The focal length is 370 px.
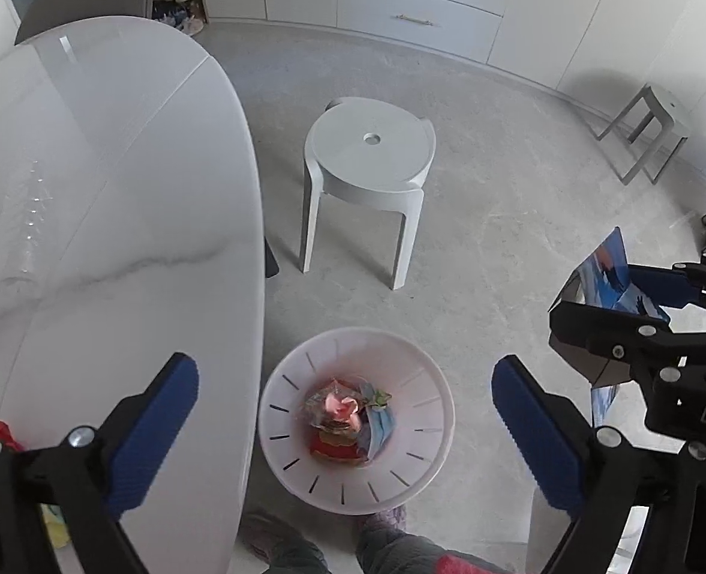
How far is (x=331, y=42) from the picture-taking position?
156.5 cm

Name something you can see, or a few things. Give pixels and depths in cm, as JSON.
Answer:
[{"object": "white stool", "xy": [368, 158], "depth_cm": 72.0}, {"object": "white slotted bin", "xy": [284, 447], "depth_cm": 49.3}]

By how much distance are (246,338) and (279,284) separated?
2.706 ft

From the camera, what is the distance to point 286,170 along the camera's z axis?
4.019 feet

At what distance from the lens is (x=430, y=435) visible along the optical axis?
19.48 inches

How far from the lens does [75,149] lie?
1.025 ft

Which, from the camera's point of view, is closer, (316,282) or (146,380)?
(146,380)

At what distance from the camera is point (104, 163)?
30.6 cm

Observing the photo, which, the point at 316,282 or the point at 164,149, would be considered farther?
the point at 316,282

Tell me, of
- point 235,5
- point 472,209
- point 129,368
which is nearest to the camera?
point 129,368

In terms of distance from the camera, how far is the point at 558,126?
1440mm

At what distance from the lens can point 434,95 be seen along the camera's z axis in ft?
4.73

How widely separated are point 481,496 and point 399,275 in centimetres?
67.4

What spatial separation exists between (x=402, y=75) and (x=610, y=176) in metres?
1.09

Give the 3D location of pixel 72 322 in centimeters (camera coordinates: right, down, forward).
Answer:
(-23.4, 3.5, 24.4)

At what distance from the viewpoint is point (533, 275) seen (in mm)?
1130

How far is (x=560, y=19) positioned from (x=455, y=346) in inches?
59.09

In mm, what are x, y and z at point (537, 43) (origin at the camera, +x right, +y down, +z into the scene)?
(885, -1125, 1301)
